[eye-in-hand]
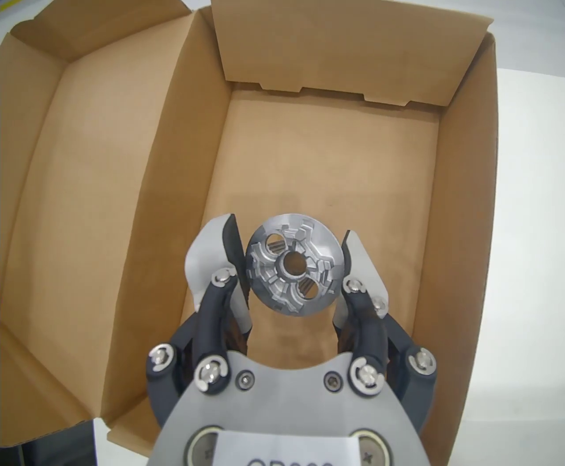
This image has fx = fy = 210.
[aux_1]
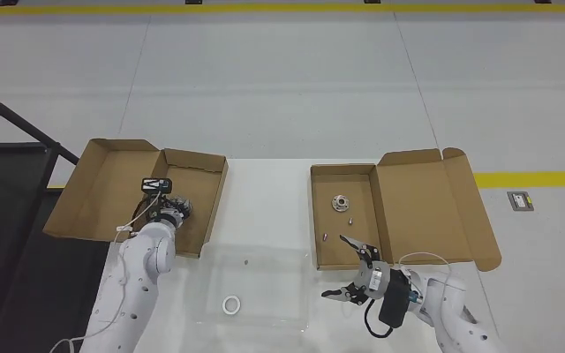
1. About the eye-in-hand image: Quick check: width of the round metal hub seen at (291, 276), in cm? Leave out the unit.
5.4
